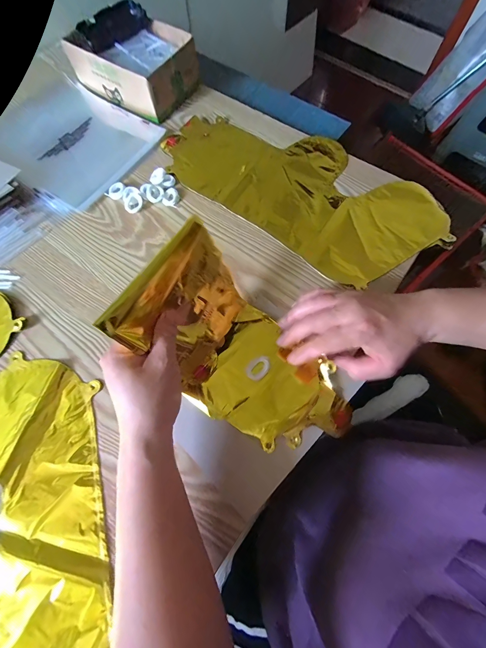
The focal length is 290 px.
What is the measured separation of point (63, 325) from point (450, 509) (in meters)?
0.43

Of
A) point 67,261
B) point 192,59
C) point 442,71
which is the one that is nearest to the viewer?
point 67,261

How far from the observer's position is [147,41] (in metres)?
0.49

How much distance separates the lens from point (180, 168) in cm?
45.6

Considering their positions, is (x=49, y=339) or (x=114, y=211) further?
(x=114, y=211)

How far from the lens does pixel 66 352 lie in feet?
1.16

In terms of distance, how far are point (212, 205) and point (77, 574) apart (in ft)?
1.51

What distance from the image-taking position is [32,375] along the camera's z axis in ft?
1.13

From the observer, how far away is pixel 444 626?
159 mm

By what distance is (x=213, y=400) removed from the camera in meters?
0.33

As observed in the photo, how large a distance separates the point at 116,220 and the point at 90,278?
98 millimetres

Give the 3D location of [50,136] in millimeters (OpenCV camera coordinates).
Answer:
(-317, -309, 477)

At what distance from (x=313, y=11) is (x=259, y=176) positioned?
1932 millimetres

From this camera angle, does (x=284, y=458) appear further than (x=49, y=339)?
No

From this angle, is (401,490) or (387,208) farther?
(387,208)

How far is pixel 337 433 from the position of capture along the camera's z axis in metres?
0.31

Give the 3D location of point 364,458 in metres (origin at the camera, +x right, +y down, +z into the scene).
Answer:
(0.146, 0.163, 0.349)

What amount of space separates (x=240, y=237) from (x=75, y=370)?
0.27 metres

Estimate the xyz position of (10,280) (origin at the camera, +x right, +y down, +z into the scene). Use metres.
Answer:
(-0.314, -0.058, 0.390)

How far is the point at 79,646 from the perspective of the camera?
26.0 cm

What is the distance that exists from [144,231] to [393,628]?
46.2cm

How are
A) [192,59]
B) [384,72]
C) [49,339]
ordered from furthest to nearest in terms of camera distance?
[384,72] → [192,59] → [49,339]

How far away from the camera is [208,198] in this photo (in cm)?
43.6
